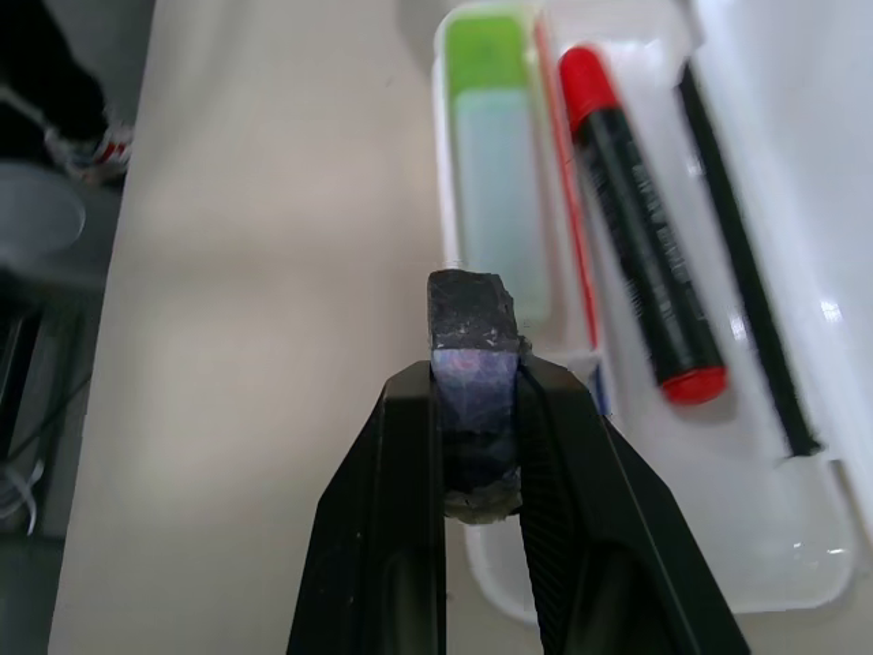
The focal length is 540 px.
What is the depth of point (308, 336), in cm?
16.7
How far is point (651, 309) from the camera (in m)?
0.154
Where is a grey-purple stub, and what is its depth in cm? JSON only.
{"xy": [469, 359], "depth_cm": 8.7}
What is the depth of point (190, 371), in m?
0.165
